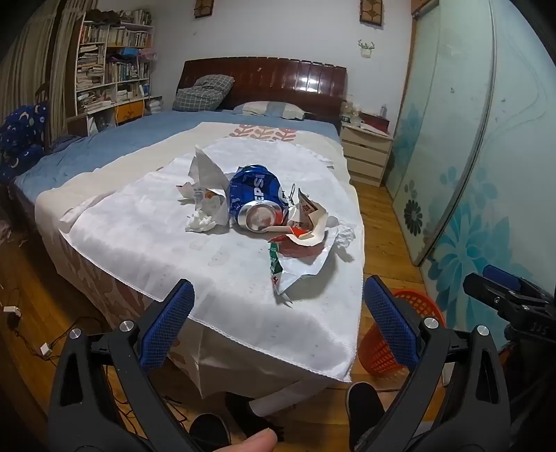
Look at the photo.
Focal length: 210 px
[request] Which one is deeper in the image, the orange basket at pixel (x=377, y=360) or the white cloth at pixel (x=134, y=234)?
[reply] the orange basket
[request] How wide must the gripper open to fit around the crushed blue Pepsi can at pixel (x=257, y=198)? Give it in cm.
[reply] 8.9 cm
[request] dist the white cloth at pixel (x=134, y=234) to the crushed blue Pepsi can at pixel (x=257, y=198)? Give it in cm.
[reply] 20.0 cm
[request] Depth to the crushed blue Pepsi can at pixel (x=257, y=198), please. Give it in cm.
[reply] 32.7 cm
